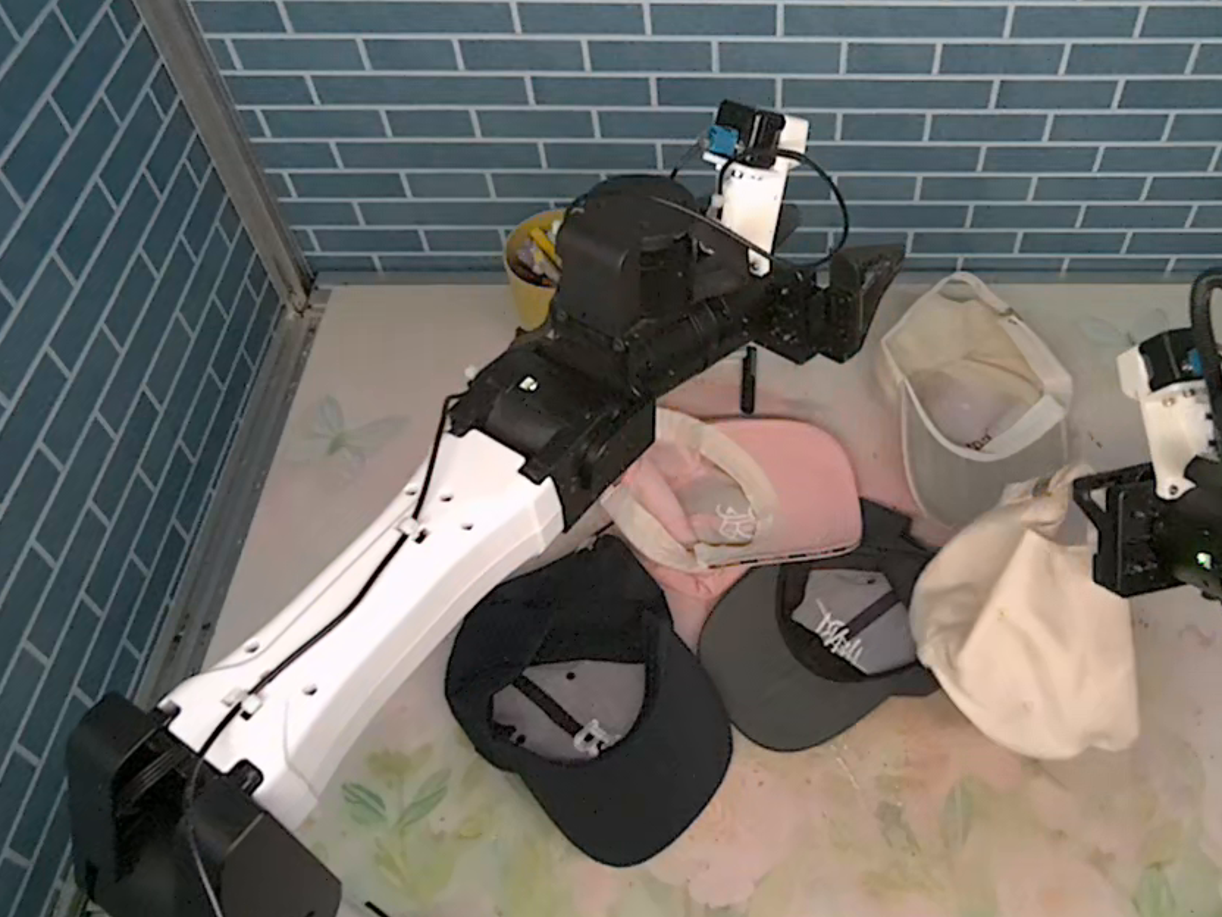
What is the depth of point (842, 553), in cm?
94.1
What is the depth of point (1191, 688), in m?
0.930
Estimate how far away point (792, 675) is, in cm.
92.4
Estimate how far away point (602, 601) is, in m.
0.919
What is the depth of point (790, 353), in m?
0.644
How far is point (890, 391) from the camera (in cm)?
102.7
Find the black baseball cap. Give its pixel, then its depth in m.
(673, 729), 0.879 m
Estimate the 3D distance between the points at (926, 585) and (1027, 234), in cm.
57.7
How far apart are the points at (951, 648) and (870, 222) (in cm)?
61.9
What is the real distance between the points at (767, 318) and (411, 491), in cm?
22.8
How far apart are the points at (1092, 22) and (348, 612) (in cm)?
85.9
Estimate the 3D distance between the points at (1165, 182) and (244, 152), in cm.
96.2
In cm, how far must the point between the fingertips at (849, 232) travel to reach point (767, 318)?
10.7
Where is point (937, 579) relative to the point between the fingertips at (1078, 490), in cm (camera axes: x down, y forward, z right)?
7.2, 7.1, -8.1
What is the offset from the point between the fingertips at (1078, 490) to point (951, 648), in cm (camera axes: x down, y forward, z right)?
10.1, -1.3, -8.6
